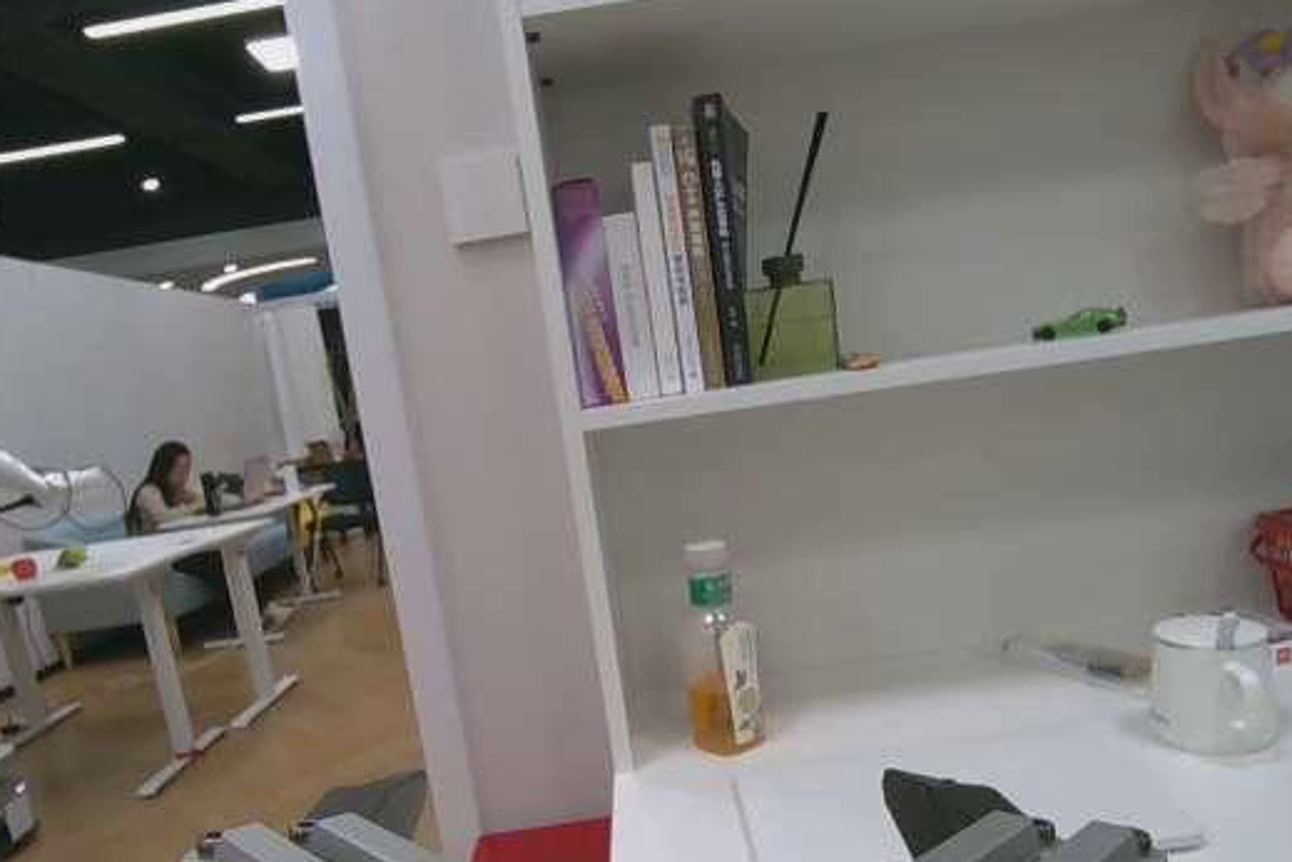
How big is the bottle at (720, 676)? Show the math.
True size ≈ 20.8 cm
Endpoints: (710, 541), (727, 754)
Apparent size = √((727 − 710)² + (754 − 541)²) = 214 px
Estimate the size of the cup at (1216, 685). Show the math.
True size ≈ 11.5 cm
Endpoints: (1216, 616), (1216, 753)
Apparent size = 753 − 616 = 137 px
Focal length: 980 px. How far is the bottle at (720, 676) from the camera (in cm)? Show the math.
Distance = focal length × true size ÷ apparent size = 980 × 20.8 ÷ 214 = 95.3 cm
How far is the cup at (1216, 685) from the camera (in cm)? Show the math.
Distance = focal length × true size ÷ apparent size = 980 × 11.5 ÷ 137 = 82.3 cm
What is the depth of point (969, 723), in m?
0.94
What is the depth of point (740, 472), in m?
1.12
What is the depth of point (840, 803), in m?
0.81
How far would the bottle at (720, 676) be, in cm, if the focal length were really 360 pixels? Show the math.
Distance = focal length × true size ÷ apparent size = 360 × 20.8 ÷ 214 = 35.0 cm
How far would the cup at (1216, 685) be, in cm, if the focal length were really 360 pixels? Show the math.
Distance = focal length × true size ÷ apparent size = 360 × 11.5 ÷ 137 = 30.2 cm
